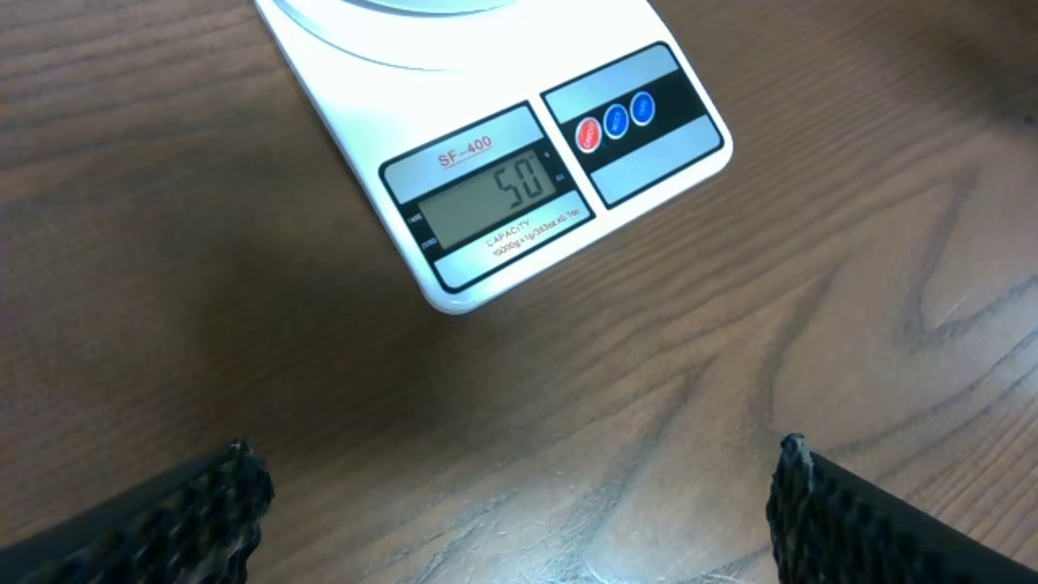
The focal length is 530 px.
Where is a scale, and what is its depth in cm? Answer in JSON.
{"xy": [521, 115], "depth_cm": 21.0}
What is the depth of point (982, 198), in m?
0.264
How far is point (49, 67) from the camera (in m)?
0.204
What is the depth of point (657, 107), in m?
0.225
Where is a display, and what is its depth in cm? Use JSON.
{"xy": [513, 185], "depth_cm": 20.4}
